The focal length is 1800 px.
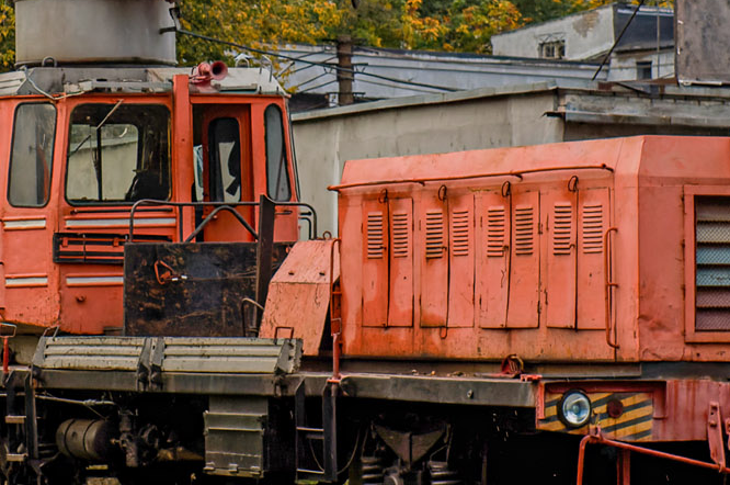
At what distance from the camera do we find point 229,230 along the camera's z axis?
42.9 feet

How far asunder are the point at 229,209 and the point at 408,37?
146 feet

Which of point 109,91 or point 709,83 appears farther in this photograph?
point 709,83

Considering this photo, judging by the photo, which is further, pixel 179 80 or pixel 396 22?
pixel 396 22

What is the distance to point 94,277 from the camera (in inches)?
504

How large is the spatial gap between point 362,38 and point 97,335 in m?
39.9

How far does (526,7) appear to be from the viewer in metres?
67.6

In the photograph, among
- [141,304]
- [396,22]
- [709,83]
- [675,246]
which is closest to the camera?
[675,246]

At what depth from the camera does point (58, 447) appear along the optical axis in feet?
42.7

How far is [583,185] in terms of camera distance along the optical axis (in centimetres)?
951

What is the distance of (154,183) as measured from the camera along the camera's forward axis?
12895 mm

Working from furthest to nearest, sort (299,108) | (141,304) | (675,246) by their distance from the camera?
(299,108) > (141,304) > (675,246)

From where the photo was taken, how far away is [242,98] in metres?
13.1

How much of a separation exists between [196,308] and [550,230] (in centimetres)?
332

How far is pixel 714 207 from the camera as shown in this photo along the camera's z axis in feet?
30.8

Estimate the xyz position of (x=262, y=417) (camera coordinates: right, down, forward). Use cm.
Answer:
(-61, 104, 1080)

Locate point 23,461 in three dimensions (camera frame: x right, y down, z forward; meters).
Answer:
(-2.47, 1.58, 13.13)

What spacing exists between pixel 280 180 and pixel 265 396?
2.81 metres

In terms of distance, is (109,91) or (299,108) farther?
(299,108)

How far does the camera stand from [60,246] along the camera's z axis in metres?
12.7

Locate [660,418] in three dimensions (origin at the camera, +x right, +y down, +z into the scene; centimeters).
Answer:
(148, 88, 908)

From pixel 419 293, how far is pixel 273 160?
3.01 meters

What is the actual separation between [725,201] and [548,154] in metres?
1.00
